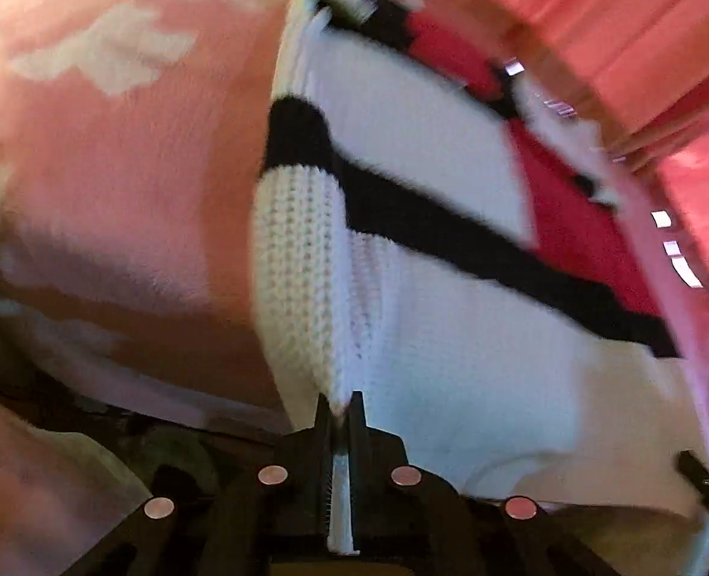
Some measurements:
Depth of the blanket located at (x=89, y=169) from the viewer? Use a full sentence. From the lens, the blanket located at (x=89, y=169) is about 13.3 cm away.
Depth of the sweater located at (x=438, y=169) from the viewer? Use a full sentence. From the lens, the sweater located at (x=438, y=169) is about 23.4 cm away.
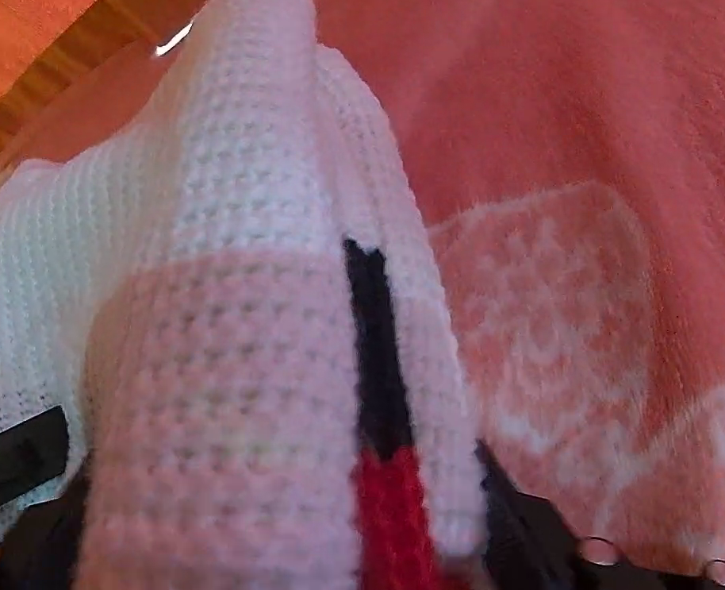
Depth of the patterned pink blanket located at (x=680, y=309) from the viewer? Use a full sentence. From the lens, the patterned pink blanket located at (x=680, y=309) is about 11.0 cm away.
Depth of the surface at (x=597, y=283) from the viewer? Use a full sentence. From the lens, the surface at (x=597, y=283) is about 12.3 cm away.
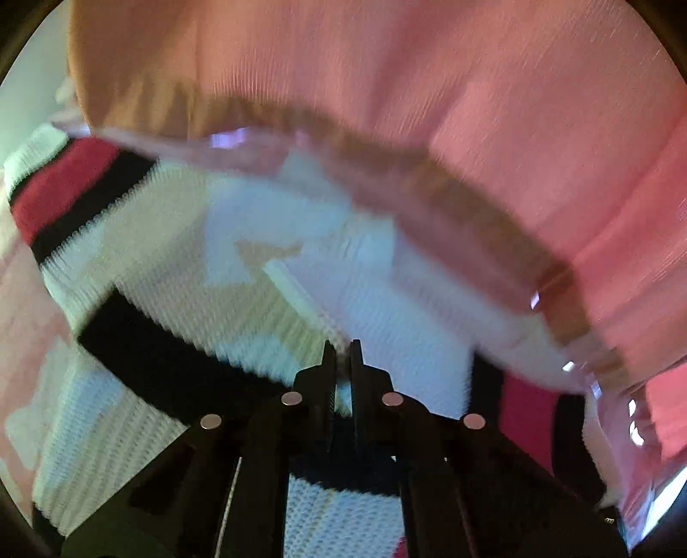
Depth of the pink curtain located at (x=430, y=86) from the viewer? Use a full sentence. From the lens, the pink curtain located at (x=430, y=86) is about 15.1 cm away.
Depth of the surface at (x=186, y=412) from the viewer? Use a full sentence. From the lens, the surface at (x=186, y=412) is about 11.1 cm away.
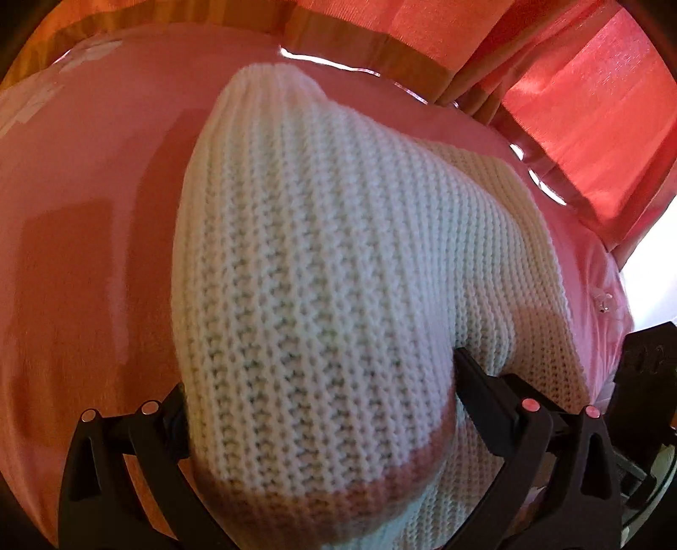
Depth of the surface at (x=356, y=56) from the viewer? Use a full sentence. From the lens, the surface at (x=356, y=56) is about 27.8 cm away.
Depth of the surface at (x=182, y=156) from the viewer? Use a full sentence. From the lens, the surface at (x=182, y=156) is about 14.4 cm away.
